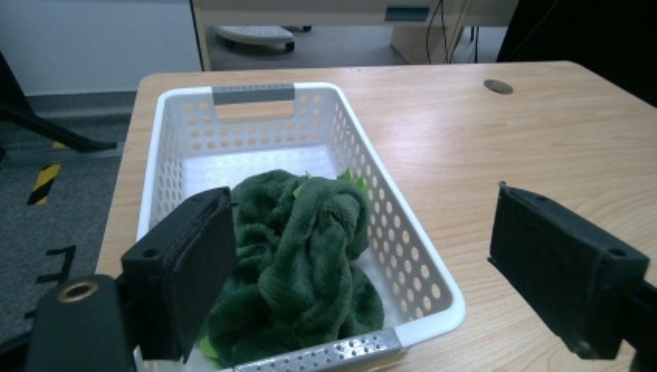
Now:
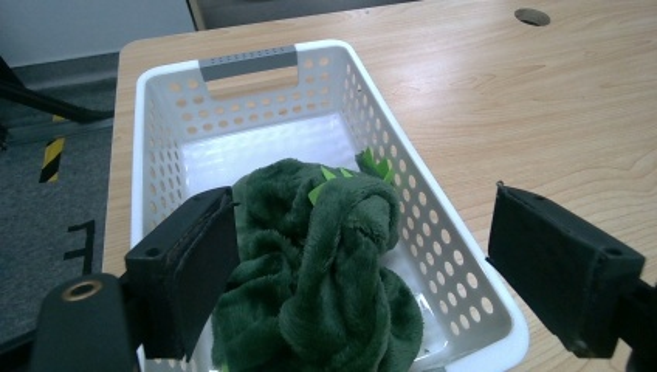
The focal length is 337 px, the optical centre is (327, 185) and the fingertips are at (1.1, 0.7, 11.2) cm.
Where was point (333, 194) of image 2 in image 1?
[313, 187]
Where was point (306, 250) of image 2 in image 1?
[286, 226]
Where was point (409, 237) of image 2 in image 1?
[378, 246]
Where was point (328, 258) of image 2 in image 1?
[304, 234]
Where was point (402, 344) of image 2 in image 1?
[363, 328]
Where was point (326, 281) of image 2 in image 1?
[301, 252]
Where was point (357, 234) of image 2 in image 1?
[329, 217]
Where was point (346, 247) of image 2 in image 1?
[320, 228]
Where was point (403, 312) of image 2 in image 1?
[367, 303]
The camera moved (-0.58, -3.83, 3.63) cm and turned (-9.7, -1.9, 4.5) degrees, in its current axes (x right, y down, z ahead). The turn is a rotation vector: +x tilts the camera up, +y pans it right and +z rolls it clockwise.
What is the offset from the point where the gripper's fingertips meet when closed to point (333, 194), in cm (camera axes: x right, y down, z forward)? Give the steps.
In image 1: (313, 187)
Lens distortion: small
Without the rotation = (313, 187) rotated by (9.7, 1.9, -4.5) degrees = (322, 130)
Shift in y = 130 - 194 = -64 px
Pixels from centre = 130 - 185 = -55 px
Depth = (focal length × move down - pixels from centre × move ahead) / shift = (337 × (-3.83) - (-55) × 3.63) / (-64) = (-1290.71 - (-199.65)) / (-64) = -1091.06 / (-64) = 17.0 cm
Right of the camera = (x - centre x) × depth / focal length = (333 - 327) × 17.0 / 337 = 0.3 cm
Down from the camera = (y - centre y) × depth / focal length = (194 - 185) × 17.0 / 337 = 0.5 cm
From the fingertips = (right, down, depth) - fingertips = (0.3, 0.5, 17.0) - (1.1, 0.7, 11.2) = (-0.8, -0.2, 5.8) cm
Would closing now pinch that exact spot? no
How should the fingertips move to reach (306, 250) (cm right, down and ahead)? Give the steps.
In image 1: (286, 226)
Lens distortion: small
Without the rotation = (286, 226) rotated by (9.7, 1.9, -4.5) degrees = (299, 171)
Shift in y = 171 - 250 = -79 px
Pixels from centre = 171 - 185 = -14 px
Depth = (focal length × move down - pixels from centre × move ahead) / shift = (337 × (-3.83) - (-14) × 3.63) / (-79) = (-1290.71 - (-50.82)) / (-79) = -1239.89 / (-79) = 15.7 cm
Right of the camera = (x - centre x) × depth / focal length = (306 - 327) × 15.7 / 337 = -1.0 cm
Down from the camera = (y - centre y) × depth / focal length = (250 - 185) × 15.7 / 337 = 3.0 cm
From the fingertips = (right, down, depth) - fingertips = (-1.0, 3.0, 15.7) - (1.1, 0.7, 11.2) = (-2.1, 2.3, 4.5) cm
Would closing now pinch that exact spot? no
